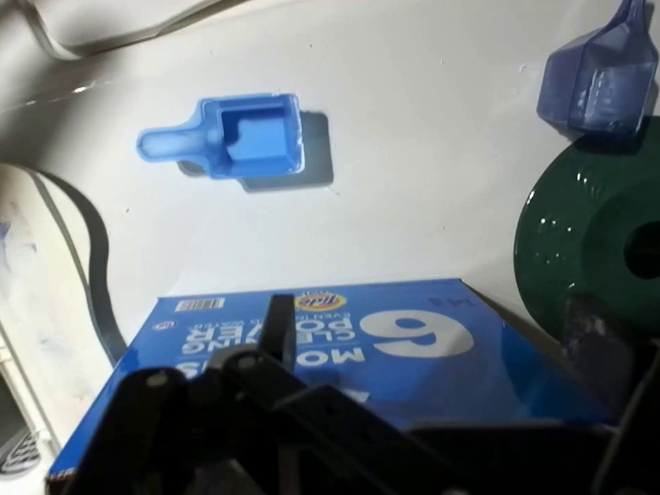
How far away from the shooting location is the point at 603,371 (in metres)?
0.136

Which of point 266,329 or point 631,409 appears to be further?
point 266,329

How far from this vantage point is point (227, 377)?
11.2 centimetres

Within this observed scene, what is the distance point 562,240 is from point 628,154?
9.8cm

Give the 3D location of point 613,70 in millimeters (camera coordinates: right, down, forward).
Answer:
(221, -138, 391)

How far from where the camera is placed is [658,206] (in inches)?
18.82

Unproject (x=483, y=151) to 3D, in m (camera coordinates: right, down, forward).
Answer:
(0.141, -0.088, 0.461)

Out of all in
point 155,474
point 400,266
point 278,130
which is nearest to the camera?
point 155,474

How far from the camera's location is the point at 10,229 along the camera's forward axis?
0.413 m

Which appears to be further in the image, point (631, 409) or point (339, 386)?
point (339, 386)

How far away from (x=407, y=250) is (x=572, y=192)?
0.163 meters

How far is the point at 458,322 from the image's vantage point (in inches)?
15.12

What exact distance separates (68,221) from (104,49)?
5.87 inches

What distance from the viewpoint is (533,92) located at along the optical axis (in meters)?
0.455

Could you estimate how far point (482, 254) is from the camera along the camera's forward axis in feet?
1.579

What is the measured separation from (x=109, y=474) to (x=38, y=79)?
0.436 metres

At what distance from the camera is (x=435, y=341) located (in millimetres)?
348
